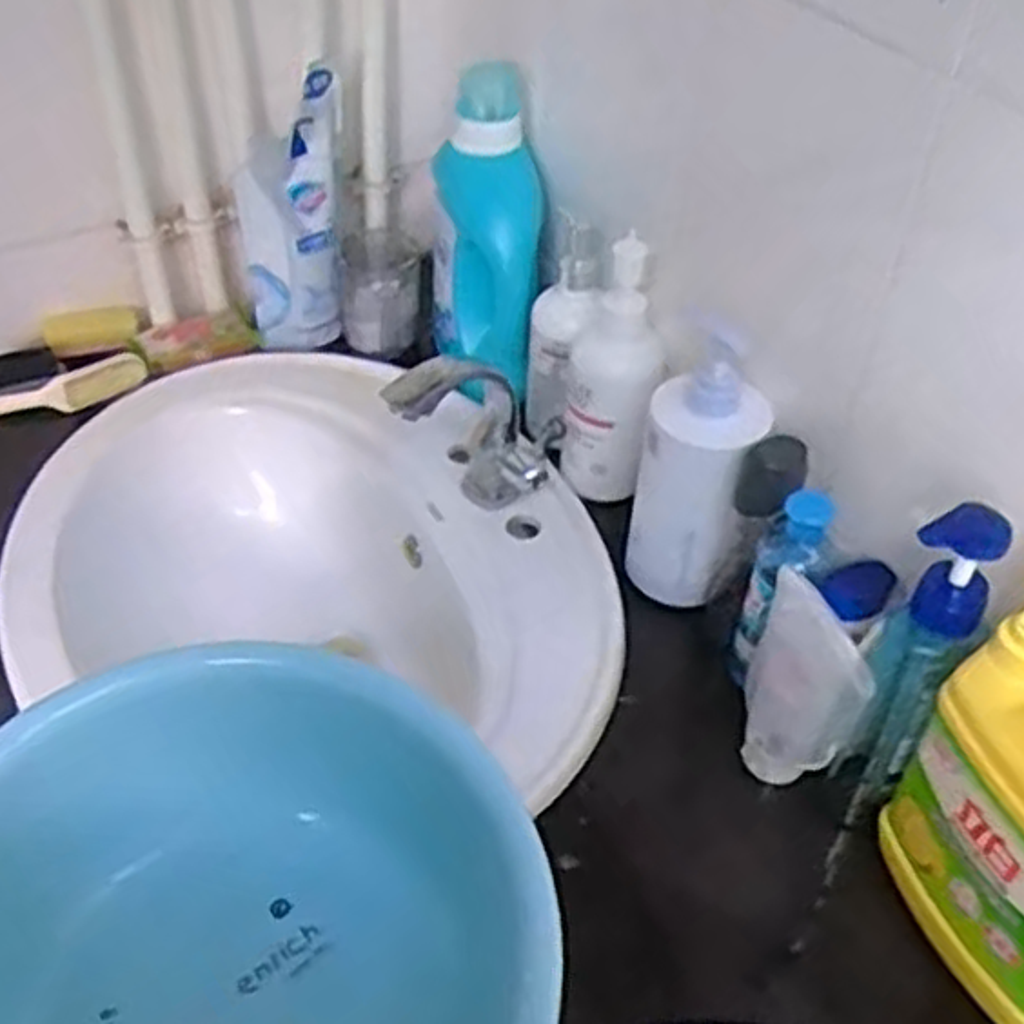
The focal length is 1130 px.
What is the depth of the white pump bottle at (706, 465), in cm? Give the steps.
Edges: (733, 328), (663, 604)
True size ~ 20.1 cm
Size in pixels = sqrt((733 - 663)**2 + (604 - 328)**2) = 285 px
Depth = focal length * true size / size in pixels = 1130 * 20.1 / 285 = 79.7 cm
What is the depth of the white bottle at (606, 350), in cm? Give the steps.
Edges: (648, 244), (582, 499)
True size ~ 20.6 cm
Size in pixels = sqrt((648 - 582)**2 + (499 - 244)**2) = 263 px
Depth = focal length * true size / size in pixels = 1130 * 20.6 / 263 = 88.5 cm
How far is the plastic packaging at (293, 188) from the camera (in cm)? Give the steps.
Edges: (312, 64), (314, 350)
True size ~ 26.4 cm
Size in pixels = sqrt((314 - 312)**2 + (350 - 64)**2) = 286 px
Depth = focal length * true size / size in pixels = 1130 * 26.4 / 286 = 104.3 cm
